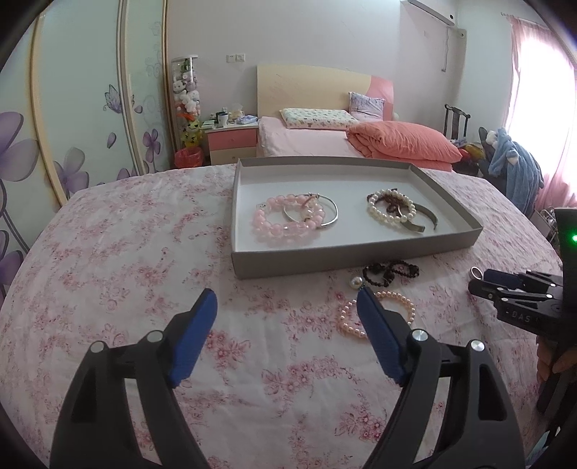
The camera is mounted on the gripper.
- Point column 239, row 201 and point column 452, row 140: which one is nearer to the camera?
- Point column 239, row 201
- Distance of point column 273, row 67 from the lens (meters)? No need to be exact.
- 1.6 meters
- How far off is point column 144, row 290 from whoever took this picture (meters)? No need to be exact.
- 0.2 meters
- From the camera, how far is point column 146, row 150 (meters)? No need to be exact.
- 1.3 meters
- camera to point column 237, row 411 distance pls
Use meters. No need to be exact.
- 0.1 meters
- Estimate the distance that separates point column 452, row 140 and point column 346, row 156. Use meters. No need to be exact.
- 1.6 meters
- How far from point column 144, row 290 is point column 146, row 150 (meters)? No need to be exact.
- 1.6 meters
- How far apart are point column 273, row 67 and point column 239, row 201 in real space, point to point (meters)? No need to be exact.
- 2.0 meters
